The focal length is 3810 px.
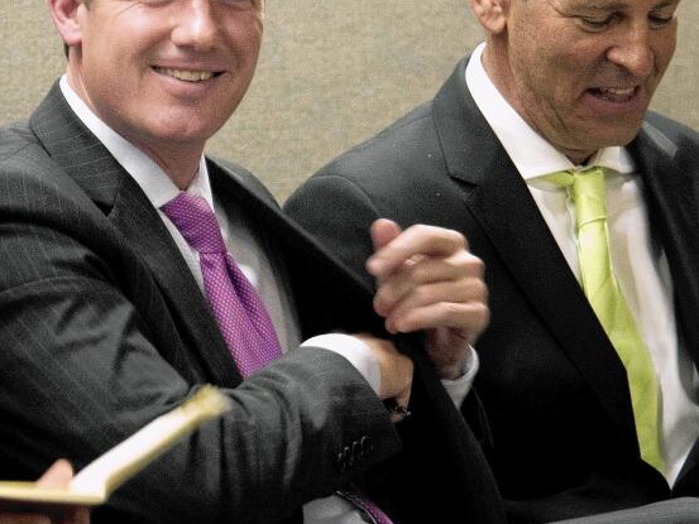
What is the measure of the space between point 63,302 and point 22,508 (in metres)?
0.95

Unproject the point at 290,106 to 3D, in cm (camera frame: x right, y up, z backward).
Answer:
(-12, 32, -778)

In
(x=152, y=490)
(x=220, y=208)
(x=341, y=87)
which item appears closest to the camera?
(x=152, y=490)

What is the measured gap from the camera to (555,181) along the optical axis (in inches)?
247

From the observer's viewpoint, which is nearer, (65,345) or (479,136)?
(65,345)

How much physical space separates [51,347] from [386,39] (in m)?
3.22

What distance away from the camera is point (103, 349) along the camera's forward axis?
4759 millimetres

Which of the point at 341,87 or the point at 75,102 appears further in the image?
the point at 341,87

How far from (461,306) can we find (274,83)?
2.58m

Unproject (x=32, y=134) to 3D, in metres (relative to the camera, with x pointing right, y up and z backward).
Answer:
(-0.45, 0.18, -5.38)

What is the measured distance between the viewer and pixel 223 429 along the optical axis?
4.74m

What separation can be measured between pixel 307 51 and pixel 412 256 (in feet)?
8.72

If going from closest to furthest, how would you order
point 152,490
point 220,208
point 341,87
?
1. point 152,490
2. point 220,208
3. point 341,87

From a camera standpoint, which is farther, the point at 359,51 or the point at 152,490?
the point at 359,51

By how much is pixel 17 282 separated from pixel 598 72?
5.16ft

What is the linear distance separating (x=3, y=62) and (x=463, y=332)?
195 centimetres

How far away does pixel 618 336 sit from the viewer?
612 cm

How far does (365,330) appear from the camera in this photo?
5.45 meters

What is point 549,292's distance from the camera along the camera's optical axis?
6.01 meters

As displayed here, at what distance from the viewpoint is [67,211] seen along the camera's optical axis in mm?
4963

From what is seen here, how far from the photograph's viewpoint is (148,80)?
5.35 m

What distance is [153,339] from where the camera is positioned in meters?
5.05

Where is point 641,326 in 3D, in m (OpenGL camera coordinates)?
(0.48, -0.11, -6.27)
